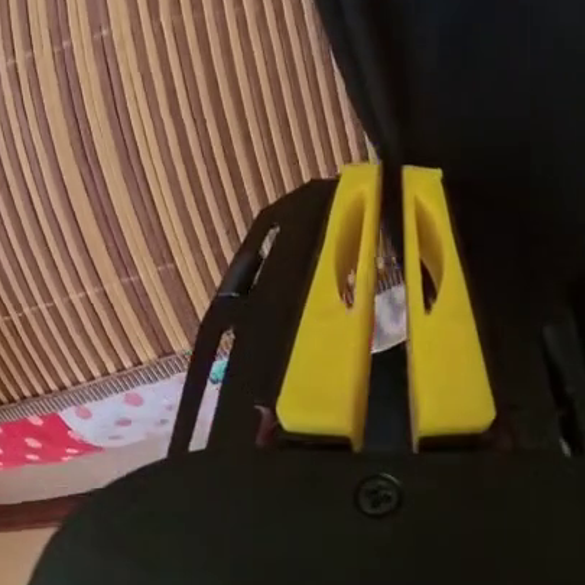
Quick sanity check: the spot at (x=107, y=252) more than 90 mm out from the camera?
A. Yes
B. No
A
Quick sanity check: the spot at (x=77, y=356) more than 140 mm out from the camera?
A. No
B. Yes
B
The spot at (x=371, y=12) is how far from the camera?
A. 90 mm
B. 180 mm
B
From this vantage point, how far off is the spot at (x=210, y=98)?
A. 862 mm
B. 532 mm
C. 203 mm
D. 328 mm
C
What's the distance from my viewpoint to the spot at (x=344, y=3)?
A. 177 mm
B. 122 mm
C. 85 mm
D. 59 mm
A
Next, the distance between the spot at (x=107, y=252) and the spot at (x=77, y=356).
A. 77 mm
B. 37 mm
A
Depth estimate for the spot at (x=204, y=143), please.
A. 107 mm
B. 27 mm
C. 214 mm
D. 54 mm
C
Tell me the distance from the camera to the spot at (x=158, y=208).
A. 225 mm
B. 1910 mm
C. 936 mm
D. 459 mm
A
